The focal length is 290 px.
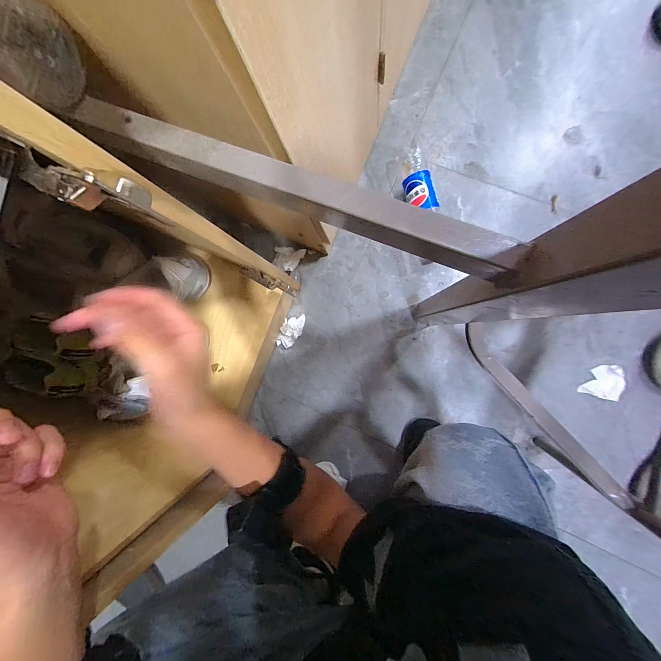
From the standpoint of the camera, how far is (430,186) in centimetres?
57.1

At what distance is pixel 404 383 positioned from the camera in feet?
2.042

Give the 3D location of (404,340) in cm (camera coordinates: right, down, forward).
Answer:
(16.1, 2.1, 62.2)

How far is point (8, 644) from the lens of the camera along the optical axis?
17.8cm

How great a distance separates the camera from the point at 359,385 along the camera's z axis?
63.9cm

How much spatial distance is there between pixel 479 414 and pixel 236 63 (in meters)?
0.653

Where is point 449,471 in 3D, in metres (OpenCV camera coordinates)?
(0.102, 0.120, 0.245)

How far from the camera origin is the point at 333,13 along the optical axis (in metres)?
0.252

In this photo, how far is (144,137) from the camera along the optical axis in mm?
219

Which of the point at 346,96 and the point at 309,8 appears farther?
the point at 346,96

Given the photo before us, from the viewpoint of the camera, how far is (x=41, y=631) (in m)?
0.189

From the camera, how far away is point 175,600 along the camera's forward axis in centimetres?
35.3

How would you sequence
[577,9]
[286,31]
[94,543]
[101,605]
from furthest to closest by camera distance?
[577,9] → [94,543] → [101,605] → [286,31]

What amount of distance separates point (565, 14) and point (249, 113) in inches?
31.13

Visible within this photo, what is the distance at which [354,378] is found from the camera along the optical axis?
0.641 meters

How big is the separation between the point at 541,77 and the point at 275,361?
32.05 inches

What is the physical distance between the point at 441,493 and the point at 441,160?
0.640m

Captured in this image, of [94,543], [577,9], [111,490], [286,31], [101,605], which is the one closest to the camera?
[286,31]

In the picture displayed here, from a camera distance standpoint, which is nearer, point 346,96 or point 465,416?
point 346,96

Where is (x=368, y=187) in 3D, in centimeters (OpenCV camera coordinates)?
(8.3, -31.6, 63.6)

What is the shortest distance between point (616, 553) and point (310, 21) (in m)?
0.965

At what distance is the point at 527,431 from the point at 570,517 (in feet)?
0.611
